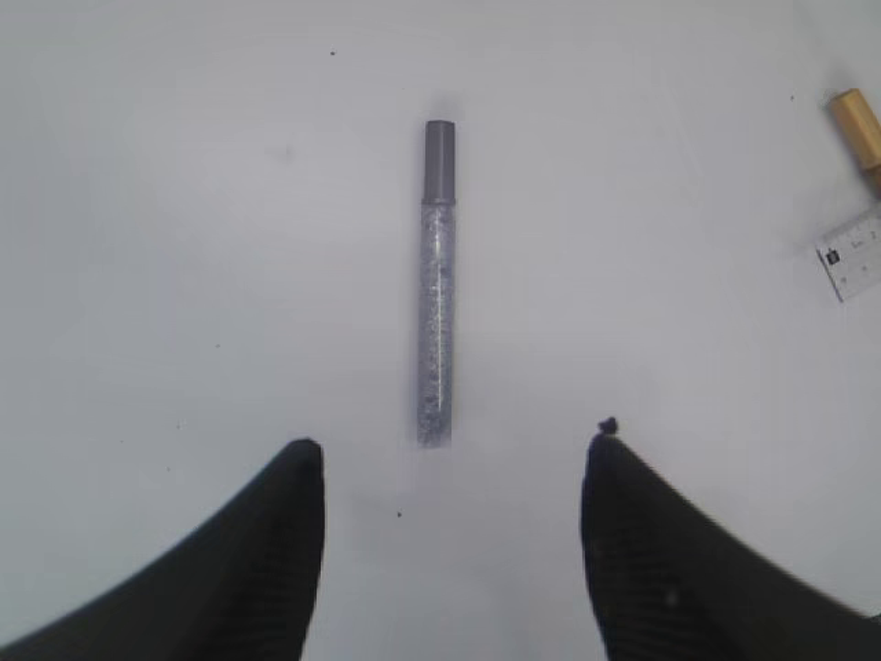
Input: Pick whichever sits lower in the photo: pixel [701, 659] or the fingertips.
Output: Pixel [701, 659] is lower in the photo.
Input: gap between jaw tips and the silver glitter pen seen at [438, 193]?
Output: Something like 16.4 cm.
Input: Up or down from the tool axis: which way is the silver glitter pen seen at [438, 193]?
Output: Go up.
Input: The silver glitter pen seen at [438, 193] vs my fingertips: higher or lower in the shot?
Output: The silver glitter pen seen at [438, 193] is higher in the shot.
